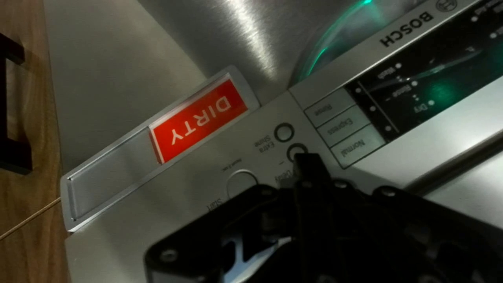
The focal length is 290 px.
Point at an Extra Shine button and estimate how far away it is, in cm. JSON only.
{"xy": [284, 132], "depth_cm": 18.6}
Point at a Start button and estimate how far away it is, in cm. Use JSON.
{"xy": [240, 182], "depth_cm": 18.5}
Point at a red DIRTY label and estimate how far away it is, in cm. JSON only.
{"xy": [198, 121], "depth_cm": 22.1}
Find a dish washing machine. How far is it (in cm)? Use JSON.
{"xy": [277, 109], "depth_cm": 19.2}
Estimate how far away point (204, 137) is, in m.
0.21
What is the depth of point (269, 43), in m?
0.24
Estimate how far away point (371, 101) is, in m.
0.18
